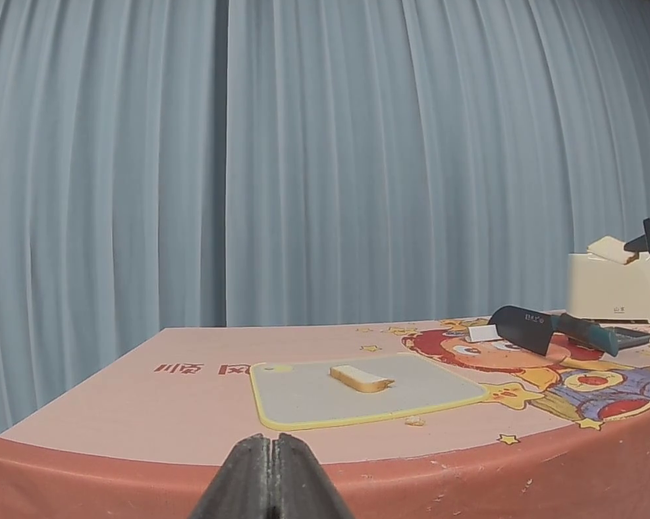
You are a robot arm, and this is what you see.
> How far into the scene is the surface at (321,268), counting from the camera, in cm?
132.6 cm
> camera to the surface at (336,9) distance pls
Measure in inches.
53.3 in
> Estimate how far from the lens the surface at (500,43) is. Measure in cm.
147.5 cm
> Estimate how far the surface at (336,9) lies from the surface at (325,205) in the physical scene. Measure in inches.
36.0 in
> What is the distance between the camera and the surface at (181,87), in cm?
121.8 cm
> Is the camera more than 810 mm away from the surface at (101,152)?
yes
